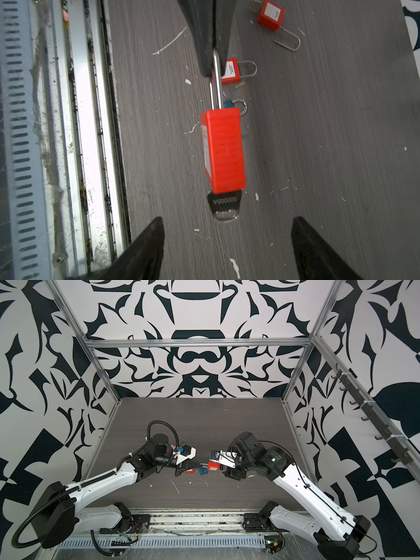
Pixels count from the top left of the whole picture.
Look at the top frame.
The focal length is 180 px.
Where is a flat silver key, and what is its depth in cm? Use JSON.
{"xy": [225, 207], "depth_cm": 11.0}
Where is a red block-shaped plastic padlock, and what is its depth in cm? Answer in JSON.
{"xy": [225, 152], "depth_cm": 10.3}
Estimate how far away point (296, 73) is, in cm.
38.1
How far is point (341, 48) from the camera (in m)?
0.420
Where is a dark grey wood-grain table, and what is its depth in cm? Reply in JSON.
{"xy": [332, 127], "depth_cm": 38.6}
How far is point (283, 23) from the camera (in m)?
0.388
